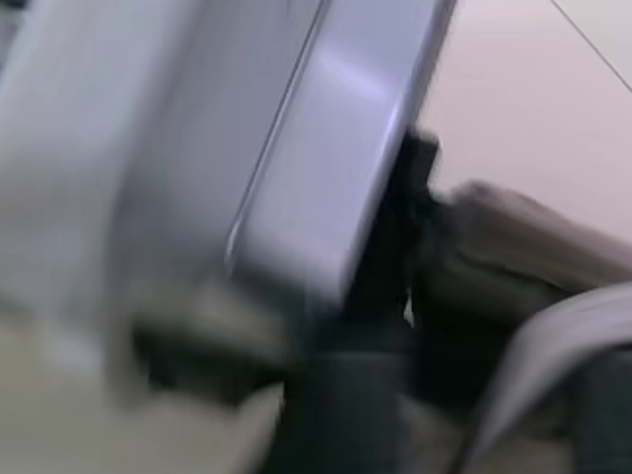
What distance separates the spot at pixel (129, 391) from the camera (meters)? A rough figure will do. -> 0.10
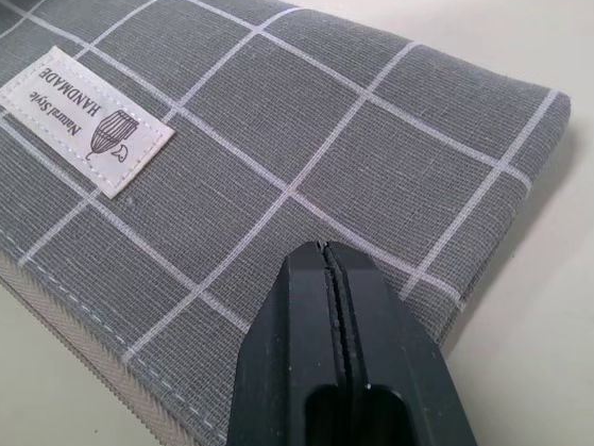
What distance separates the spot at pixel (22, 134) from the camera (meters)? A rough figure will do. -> 0.12
